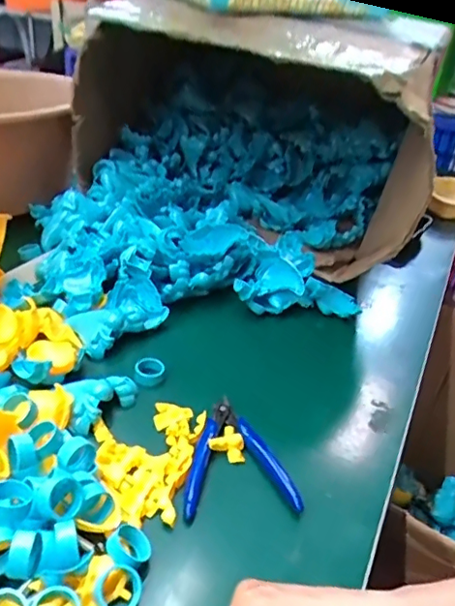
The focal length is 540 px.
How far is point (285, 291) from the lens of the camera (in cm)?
57.6

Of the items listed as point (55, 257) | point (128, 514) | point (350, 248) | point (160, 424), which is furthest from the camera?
point (350, 248)

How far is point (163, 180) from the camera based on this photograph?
716 mm

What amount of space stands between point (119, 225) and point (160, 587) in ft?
1.316

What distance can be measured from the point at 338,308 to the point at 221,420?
0.222 meters

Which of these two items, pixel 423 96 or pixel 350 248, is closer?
pixel 423 96

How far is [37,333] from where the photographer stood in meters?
0.472

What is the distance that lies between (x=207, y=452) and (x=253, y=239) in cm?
28.5

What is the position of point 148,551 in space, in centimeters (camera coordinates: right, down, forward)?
(-4.8, 15.1, 32.3)

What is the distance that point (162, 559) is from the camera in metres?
0.326

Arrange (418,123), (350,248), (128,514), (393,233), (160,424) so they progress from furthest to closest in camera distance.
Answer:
(350,248) → (393,233) → (418,123) → (160,424) → (128,514)

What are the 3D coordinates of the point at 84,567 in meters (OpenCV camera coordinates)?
(-0.081, 0.151, 0.302)

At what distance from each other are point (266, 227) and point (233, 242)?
0.174 metres

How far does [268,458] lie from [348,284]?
0.298 meters

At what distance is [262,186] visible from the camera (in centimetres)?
77.1

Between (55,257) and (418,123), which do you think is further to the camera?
(55,257)

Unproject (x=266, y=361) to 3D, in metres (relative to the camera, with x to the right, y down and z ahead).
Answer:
(0.043, 0.065, 0.596)

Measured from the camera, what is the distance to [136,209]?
63.1 centimetres

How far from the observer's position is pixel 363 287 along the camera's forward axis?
0.669 metres

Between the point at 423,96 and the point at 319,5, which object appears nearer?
the point at 423,96

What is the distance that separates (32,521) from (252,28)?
57.9 centimetres

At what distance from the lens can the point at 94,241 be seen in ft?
1.967

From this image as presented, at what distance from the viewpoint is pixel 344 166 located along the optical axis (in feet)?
2.547
